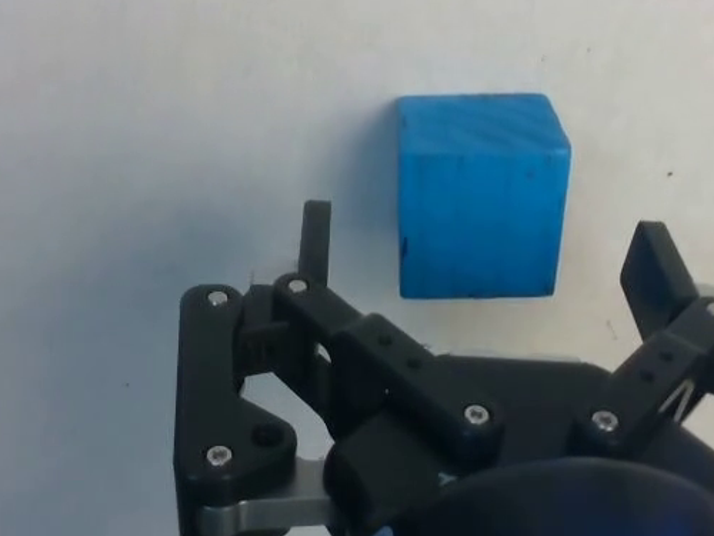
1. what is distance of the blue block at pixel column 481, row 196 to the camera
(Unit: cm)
25.6
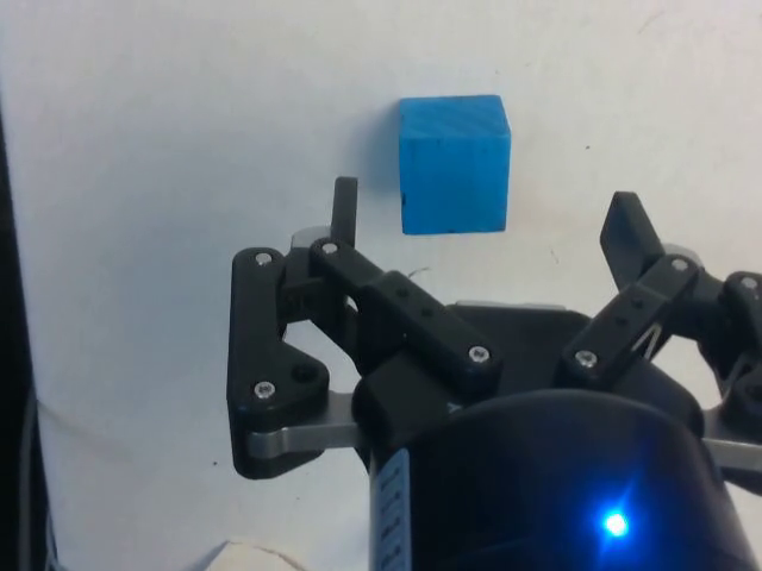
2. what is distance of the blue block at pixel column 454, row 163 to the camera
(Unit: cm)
32.3
